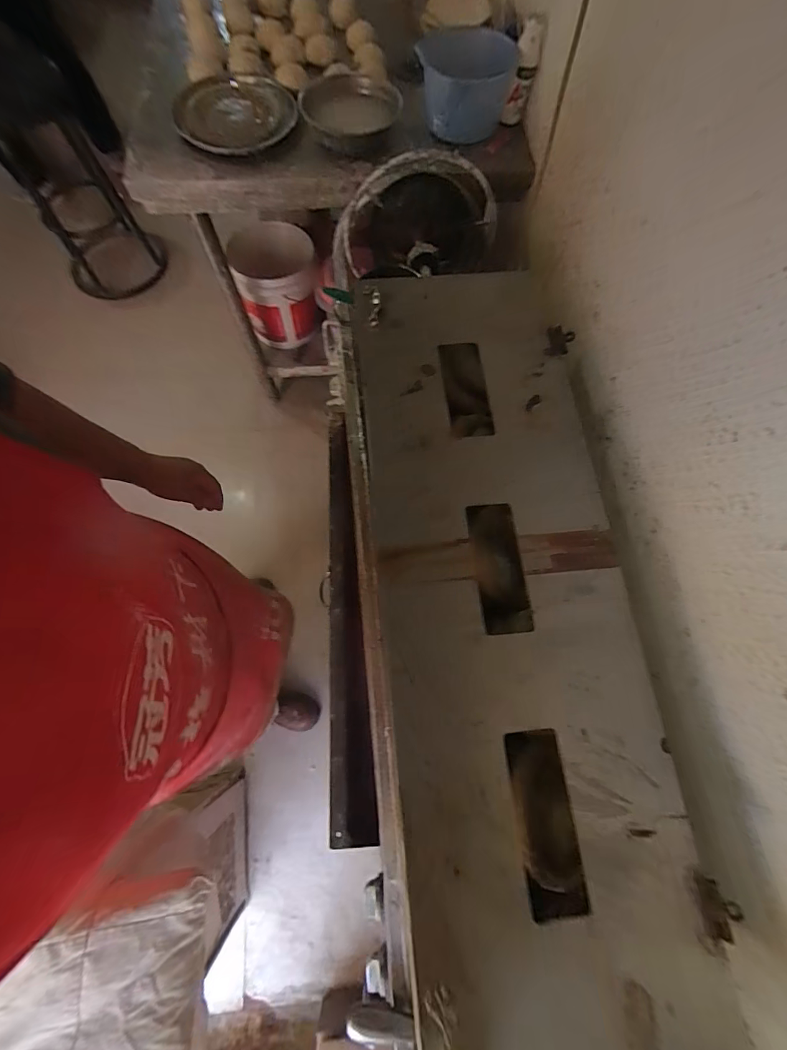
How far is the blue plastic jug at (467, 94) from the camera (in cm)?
81.8
